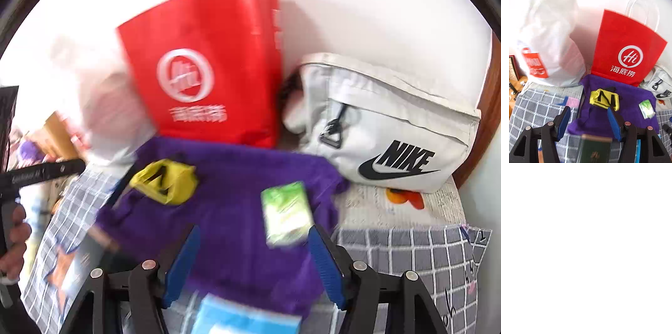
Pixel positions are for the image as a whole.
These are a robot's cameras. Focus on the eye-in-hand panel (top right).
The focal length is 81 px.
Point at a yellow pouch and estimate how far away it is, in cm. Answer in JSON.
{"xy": [604, 99], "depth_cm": 26.4}
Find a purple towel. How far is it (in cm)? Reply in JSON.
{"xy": [603, 122], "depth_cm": 23.7}
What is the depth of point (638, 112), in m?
0.28
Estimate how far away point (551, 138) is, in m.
0.06
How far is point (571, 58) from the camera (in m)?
0.20
